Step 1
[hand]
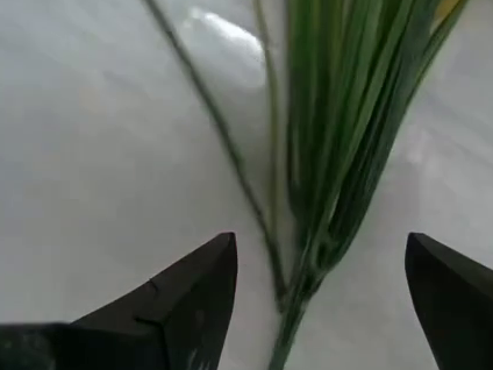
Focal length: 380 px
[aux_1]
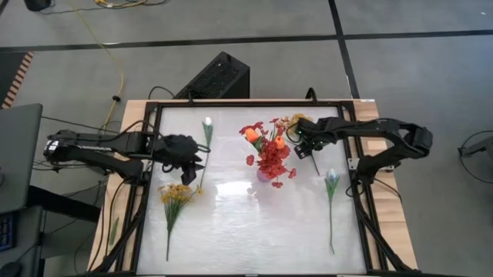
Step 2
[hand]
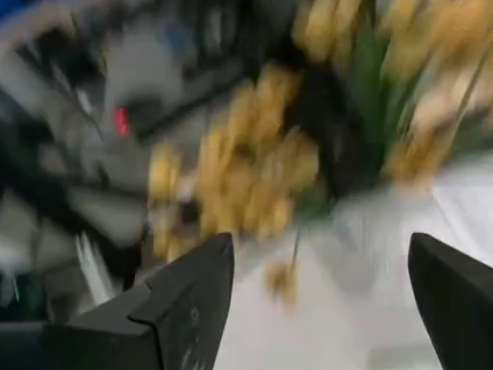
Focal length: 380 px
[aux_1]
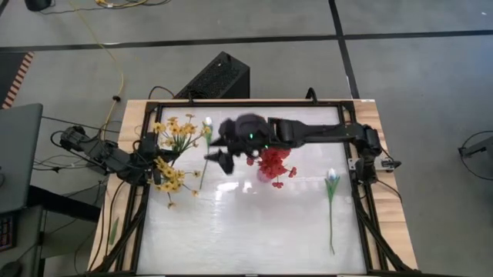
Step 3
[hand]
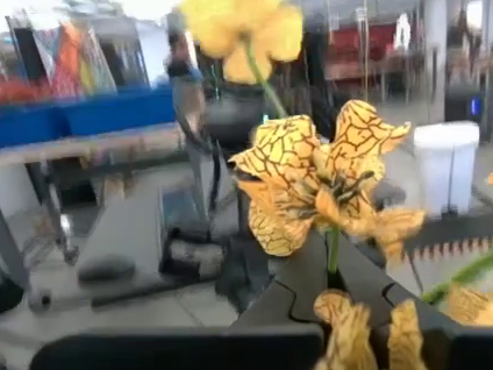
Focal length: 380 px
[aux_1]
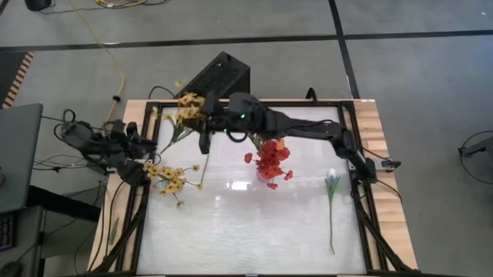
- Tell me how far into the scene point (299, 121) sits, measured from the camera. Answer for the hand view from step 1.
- about 0.12 m
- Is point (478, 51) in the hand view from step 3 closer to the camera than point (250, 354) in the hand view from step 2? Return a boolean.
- false
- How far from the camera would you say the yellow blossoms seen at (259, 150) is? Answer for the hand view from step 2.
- about 0.26 m
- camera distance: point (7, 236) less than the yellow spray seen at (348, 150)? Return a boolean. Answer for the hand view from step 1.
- false
